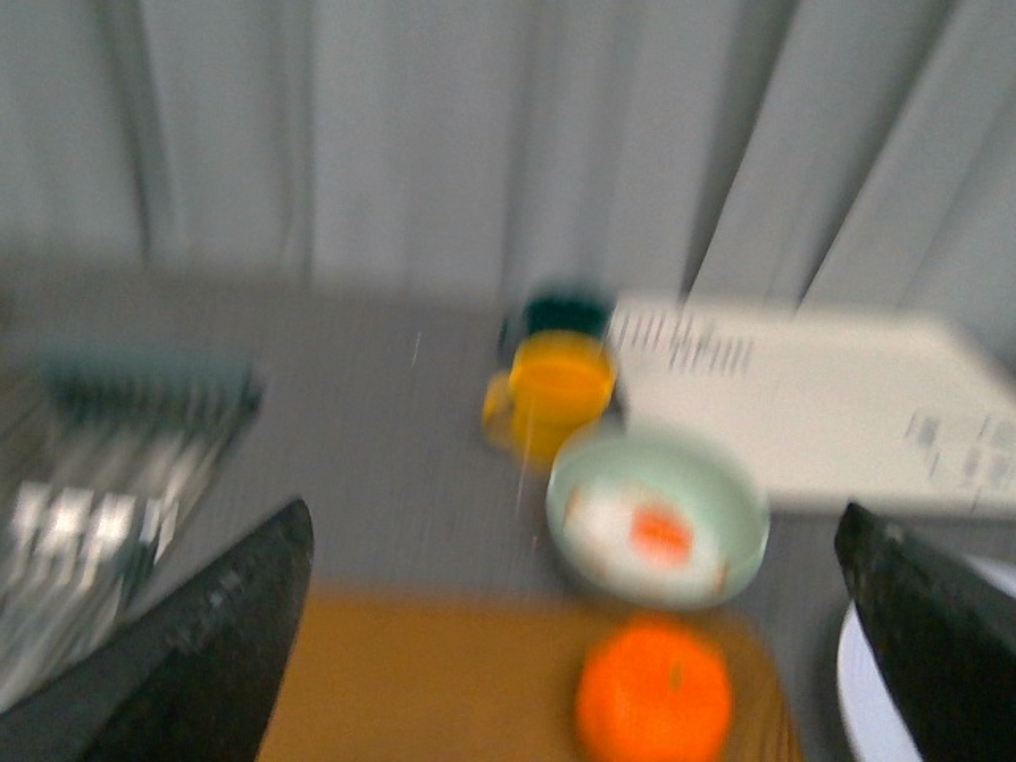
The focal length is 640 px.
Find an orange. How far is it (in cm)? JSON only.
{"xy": [654, 702], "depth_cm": 28.0}
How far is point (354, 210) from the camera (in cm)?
64.8
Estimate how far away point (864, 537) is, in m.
0.094
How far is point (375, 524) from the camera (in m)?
0.419
